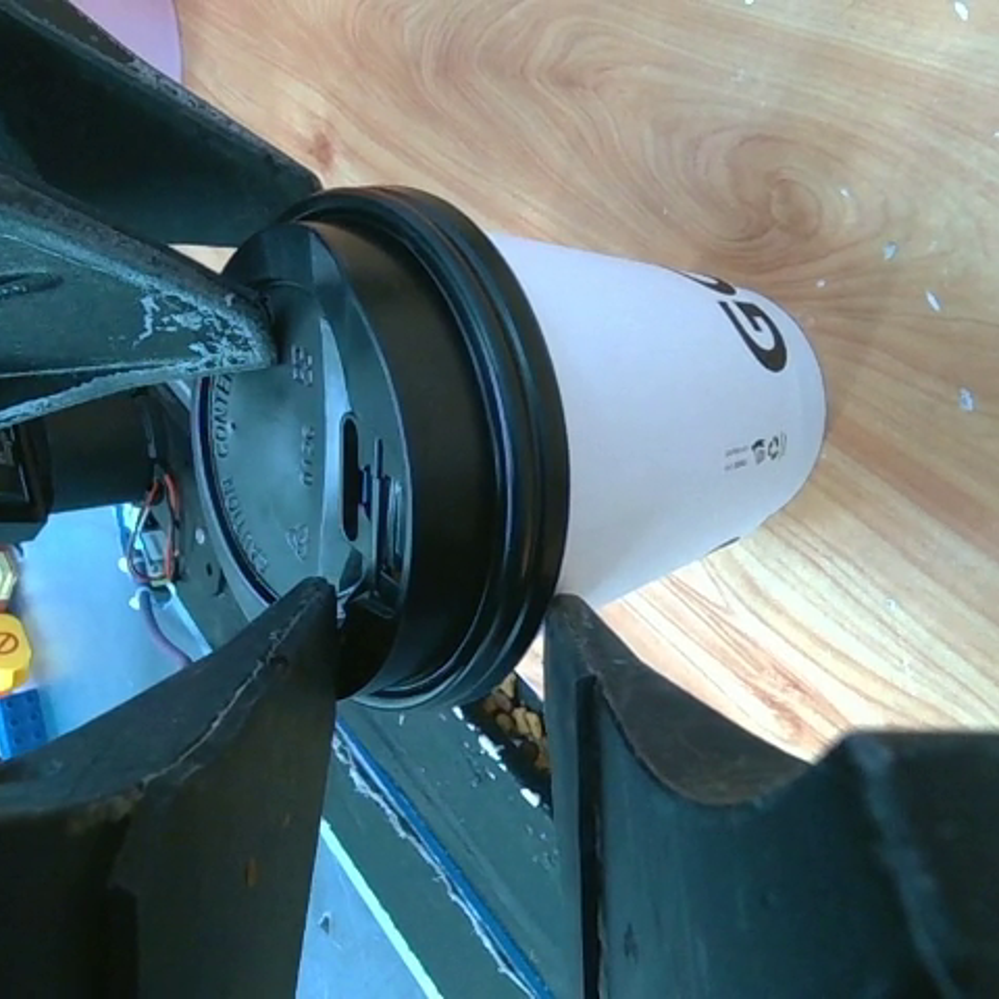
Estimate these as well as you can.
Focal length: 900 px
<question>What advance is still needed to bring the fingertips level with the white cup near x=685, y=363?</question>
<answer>3.8 centimeters</answer>
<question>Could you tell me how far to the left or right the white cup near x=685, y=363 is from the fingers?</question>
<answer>4.3 centimeters right</answer>
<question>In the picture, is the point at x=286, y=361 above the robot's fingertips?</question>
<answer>yes</answer>
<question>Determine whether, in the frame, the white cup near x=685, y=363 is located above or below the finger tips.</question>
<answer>above</answer>
